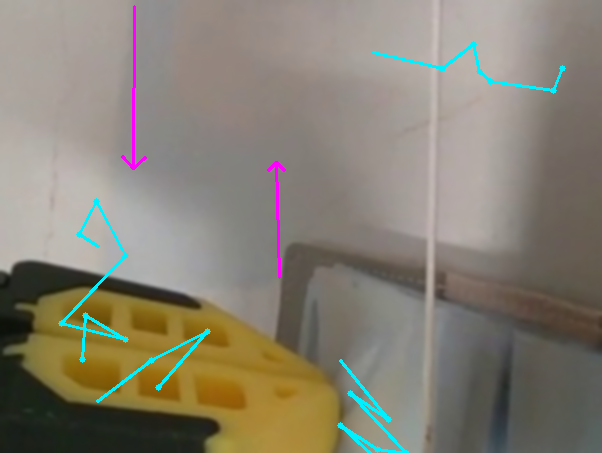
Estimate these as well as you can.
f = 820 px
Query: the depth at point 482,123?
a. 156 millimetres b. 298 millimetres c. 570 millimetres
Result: a. 156 millimetres
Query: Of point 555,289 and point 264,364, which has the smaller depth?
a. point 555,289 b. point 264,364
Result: a. point 555,289
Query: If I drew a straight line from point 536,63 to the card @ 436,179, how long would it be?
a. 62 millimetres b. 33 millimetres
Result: b. 33 millimetres
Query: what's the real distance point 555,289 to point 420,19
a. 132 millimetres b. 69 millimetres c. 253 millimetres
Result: b. 69 millimetres
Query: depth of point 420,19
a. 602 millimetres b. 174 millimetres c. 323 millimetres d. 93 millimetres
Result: b. 174 millimetres
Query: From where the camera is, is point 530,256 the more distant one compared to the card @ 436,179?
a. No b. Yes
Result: a. No
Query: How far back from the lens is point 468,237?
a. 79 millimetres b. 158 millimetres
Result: b. 158 millimetres
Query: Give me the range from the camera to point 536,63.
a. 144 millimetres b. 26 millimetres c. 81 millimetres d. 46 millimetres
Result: a. 144 millimetres
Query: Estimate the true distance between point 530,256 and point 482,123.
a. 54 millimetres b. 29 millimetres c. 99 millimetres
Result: b. 29 millimetres
